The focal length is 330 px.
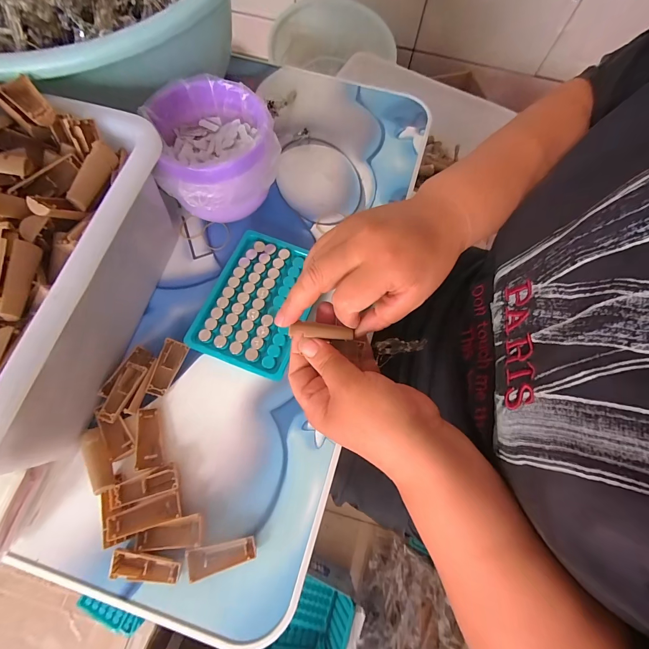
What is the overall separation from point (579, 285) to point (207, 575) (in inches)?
12.54

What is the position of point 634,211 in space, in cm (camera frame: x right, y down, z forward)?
(17.0, -6.2, 17.8)

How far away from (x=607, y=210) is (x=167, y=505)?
0.37 meters

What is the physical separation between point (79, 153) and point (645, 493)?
0.39m

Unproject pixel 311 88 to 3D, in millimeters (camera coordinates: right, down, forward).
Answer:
(-16, -303, 419)

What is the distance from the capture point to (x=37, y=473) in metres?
0.26

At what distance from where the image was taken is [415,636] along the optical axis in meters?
0.50

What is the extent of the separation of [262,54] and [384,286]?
1.33 metres

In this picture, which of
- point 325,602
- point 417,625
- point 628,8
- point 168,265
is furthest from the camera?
point 628,8

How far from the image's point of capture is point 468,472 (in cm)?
19.6

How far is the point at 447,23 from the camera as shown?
3.104ft

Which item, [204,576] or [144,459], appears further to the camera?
[144,459]

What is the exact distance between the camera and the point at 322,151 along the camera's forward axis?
1.272 ft

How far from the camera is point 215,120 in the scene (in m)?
0.32

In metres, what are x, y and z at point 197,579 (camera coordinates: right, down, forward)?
(-0.094, 0.188, 0.240)

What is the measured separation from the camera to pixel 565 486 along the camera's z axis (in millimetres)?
164

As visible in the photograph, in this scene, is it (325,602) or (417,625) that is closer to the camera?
(417,625)

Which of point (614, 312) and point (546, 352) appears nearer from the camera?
point (614, 312)

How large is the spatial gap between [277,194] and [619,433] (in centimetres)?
33.8

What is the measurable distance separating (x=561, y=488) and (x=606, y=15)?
1.32m

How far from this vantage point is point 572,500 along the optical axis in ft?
0.53

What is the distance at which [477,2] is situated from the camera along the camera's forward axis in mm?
894

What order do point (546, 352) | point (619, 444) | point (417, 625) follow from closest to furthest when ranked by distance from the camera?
point (619, 444)
point (546, 352)
point (417, 625)
